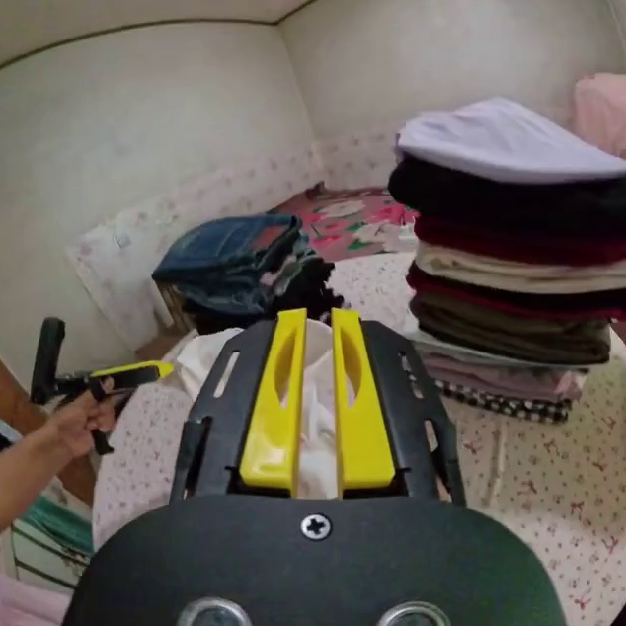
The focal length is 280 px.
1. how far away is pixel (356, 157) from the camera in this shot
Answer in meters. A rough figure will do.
2.21 meters
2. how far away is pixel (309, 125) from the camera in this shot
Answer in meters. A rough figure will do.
2.31 meters
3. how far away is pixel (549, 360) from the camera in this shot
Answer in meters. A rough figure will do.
0.30 meters
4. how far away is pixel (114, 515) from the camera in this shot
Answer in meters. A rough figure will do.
0.36 meters
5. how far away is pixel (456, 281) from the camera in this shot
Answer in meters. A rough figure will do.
0.31 meters
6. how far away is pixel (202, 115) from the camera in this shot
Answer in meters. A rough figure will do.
1.65 meters
